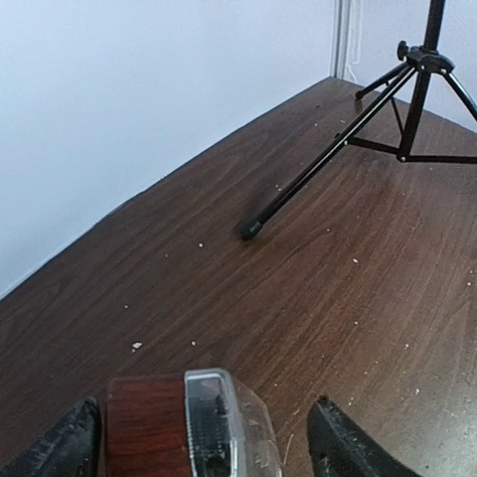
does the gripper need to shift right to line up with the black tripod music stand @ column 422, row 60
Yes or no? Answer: yes
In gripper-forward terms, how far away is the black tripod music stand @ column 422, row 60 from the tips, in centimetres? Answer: 30.0 centimetres
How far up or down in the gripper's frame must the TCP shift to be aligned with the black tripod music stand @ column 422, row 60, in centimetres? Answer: 16.6 centimetres up
